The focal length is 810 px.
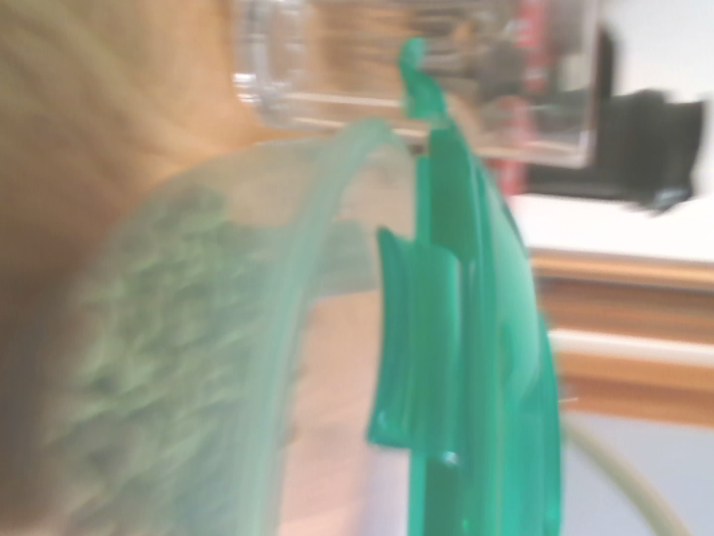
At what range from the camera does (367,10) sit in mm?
320

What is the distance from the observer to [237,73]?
33.6cm

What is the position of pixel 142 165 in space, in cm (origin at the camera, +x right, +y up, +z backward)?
(-7.1, 3.4, -26.9)

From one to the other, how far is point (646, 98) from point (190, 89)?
0.427 m

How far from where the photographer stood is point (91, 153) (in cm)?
24.3

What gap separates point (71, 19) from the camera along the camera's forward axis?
231 millimetres

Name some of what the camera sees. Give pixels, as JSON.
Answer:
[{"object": "lid", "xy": [474, 342]}]

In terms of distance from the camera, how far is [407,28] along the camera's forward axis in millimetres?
316

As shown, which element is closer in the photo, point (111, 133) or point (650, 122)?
point (111, 133)

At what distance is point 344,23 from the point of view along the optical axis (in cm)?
32.8

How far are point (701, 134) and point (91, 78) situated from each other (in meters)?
0.509

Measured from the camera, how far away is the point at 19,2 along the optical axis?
211mm

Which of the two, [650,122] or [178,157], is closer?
[178,157]

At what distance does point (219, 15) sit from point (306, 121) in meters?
0.058

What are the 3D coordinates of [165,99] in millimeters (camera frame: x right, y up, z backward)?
(-66, 58, -282)

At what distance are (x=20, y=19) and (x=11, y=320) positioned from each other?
0.079 meters

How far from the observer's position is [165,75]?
0.282 m

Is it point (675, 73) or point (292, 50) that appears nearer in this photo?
point (292, 50)
